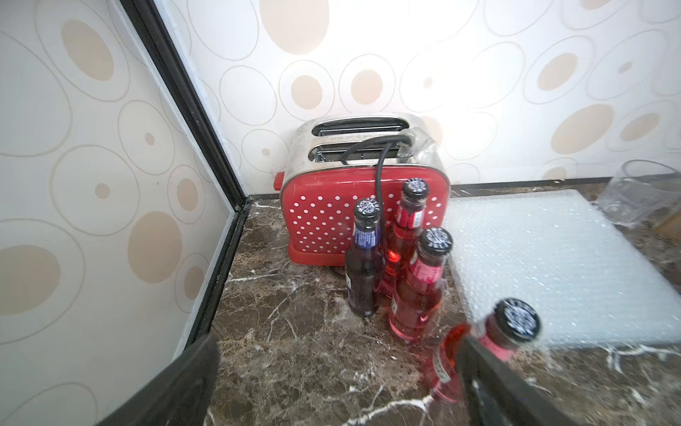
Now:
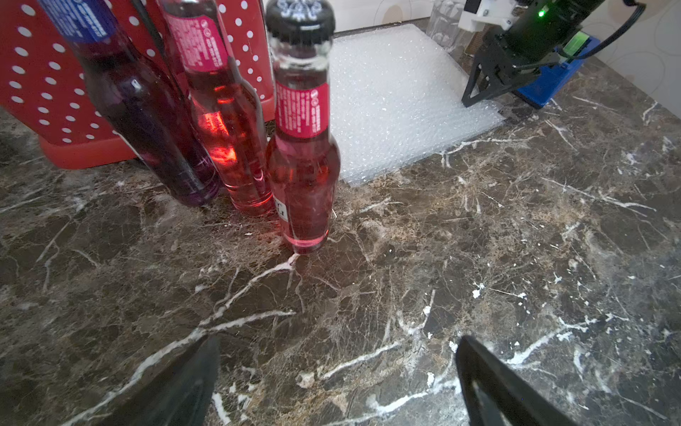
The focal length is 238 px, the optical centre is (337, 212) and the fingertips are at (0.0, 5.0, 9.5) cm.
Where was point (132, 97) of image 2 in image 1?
[367, 269]
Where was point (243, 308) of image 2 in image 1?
[380, 425]
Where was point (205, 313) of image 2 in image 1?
[353, 414]
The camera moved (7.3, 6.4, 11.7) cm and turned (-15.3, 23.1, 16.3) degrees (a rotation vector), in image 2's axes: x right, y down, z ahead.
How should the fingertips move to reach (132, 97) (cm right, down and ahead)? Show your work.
Same point in image 1: (367, 269)
Lens distortion: small
Corrected for the turn = (367, 269) rotated by (15.3, -23.1, -16.3) degrees = (276, 208)
Parallax in x = 276 - 132 = 144 px
Pixels from centre = 276 - 337 = -61 px
Depth = (focal length * move right - pixels from centre * move ahead) / parallax = (238 * 7.3 - (-61) * 11.7) / 144 = (1737.4 - (-713.7)) / 144 = 2451.1 / 144 = 17.0 cm
Right of the camera ≈ -14.7 cm
Down from the camera ≈ -7.7 cm
Offset = (right, down, depth) - fingertips = (-14.7, -7.7, 17.0) - (0.0, 5.0, 9.5) = (-14.7, -12.7, 7.5) cm
Would the fingertips close on that exact spot? no
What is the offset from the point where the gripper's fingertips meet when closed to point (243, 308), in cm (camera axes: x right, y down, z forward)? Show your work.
Same point in image 1: (380, 425)
Lens distortion: small
Corrected for the turn = (380, 425) rotated by (15.3, -23.1, -16.3) degrees = (324, 323)
Parallax in x = 324 - 243 = 81 px
Pixels from centre = 324 - 337 = -13 px
Depth = (focal length * move right - pixels from centre * move ahead) / parallax = (238 * 7.3 - (-13) * 11.7) / 81 = (1737.4 - (-152.1)) / 81 = 1889.5 / 81 = 23.3 cm
Right of the camera ≈ -9.2 cm
Down from the camera ≈ 8.7 cm
Offset = (right, down, depth) - fingertips = (-9.2, 8.7, 23.3) - (0.0, 5.0, 9.5) = (-9.2, 3.7, 13.8) cm
Would the fingertips close on that exact spot? no
